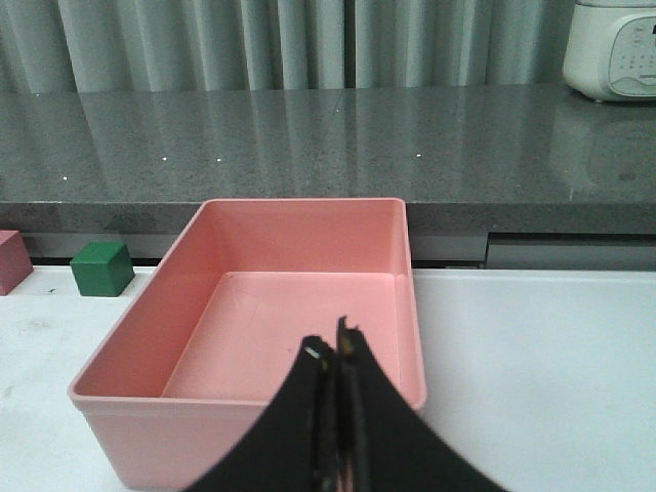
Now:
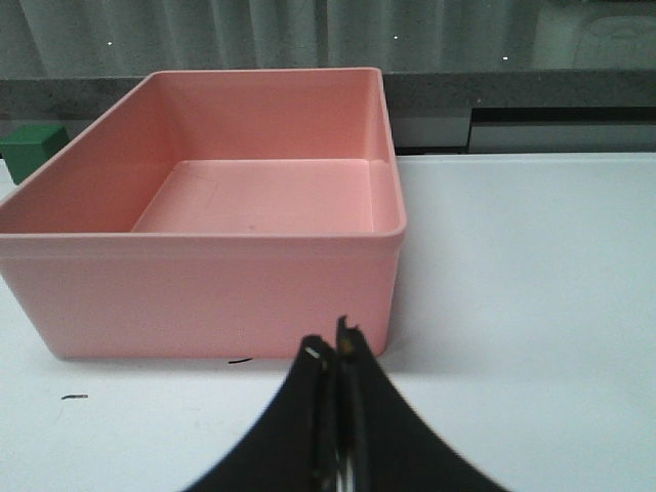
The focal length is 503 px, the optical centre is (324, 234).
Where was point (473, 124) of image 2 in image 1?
[489, 243]
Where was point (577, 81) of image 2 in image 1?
[585, 212]
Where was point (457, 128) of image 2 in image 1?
[475, 246]
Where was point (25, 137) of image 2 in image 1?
[92, 256]
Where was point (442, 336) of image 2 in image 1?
hidden
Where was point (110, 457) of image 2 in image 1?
out of view
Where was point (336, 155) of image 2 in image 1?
[364, 270]
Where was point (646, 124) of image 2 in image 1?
[653, 248]
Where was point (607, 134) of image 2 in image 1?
[616, 256]
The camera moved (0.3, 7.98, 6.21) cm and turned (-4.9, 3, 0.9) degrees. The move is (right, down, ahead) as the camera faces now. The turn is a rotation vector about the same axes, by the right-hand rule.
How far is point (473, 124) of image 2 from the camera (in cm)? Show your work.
In image 1: (489, 243)
Lens distortion: small
Without the rotation = (489, 243) rotated by (4.9, -3, -0.9) degrees = (460, 198)
Disparity in y = 198 − 124 = 74 px
Pixels from centre = 198 − 234 = -36 px
Depth = (focal length × move down − pixels from centre × move ahead) / disparity = (503 × 7.98 − (-36) × 6.21) / 74 = (4013.94 − (-223.56)) / 74 = 4237.5 / 74 = 57.3 cm
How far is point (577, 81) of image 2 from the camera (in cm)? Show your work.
In image 1: (585, 212)
Lens distortion: small
Without the rotation = (585, 212) rotated by (4.9, -3, -0.9) degrees = (554, 166)
Disparity in y = 166 − 81 = 85 px
Pixels from centre = 166 − 234 = -68 px
Depth = (focal length × move down − pixels from centre × move ahead) / disparity = (503 × 7.98 − (-68) × 6.21) / 85 = (4013.94 − (-422.28)) / 85 = 4436.22 / 85 = 52.2 cm
